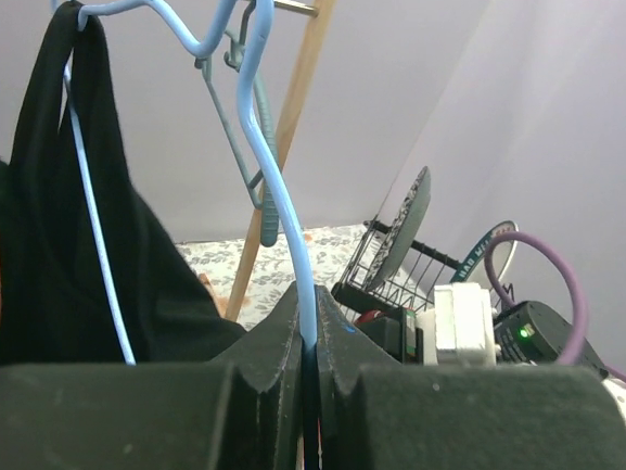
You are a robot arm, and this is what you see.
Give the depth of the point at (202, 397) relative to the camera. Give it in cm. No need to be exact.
approx. 4 centimetres
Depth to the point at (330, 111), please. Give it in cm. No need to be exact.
approx. 91 centimetres
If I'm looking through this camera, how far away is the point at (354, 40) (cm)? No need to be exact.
approx. 82 centimetres
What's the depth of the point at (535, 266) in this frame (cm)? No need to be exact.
approx. 88 centimetres
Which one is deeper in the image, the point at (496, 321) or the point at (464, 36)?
the point at (464, 36)
